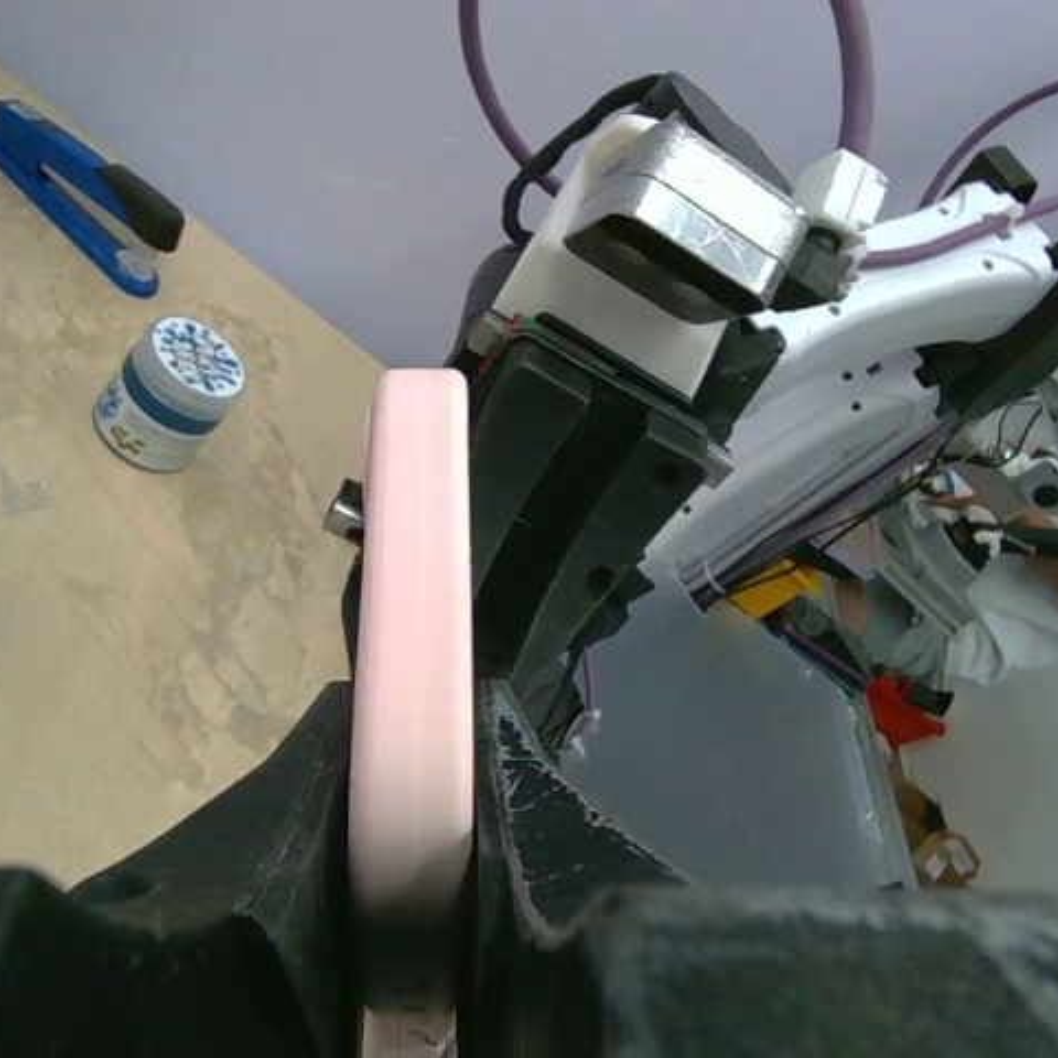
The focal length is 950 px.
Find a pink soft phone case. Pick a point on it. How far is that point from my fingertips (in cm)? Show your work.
Where the fingertips would meet: pixel (425, 698), depth ~ 14.8 cm
Pink soft phone case: pixel (411, 715), depth ~ 9.3 cm
Forward = object depth - fingertip depth = 9.3 - 14.8 = -5.5 cm
Right of the fingertips ~ 0.1 cm
Down from the fingertips ~ -0.8 cm
Distance = sqrt(forward**2 + right**2 + down**2) = sqrt((-5.5)**2 + 0.1**2 + (-0.8)**2) = 5.6 cm
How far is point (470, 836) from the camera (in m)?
0.09
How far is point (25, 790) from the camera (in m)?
0.40
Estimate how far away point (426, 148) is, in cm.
73.5
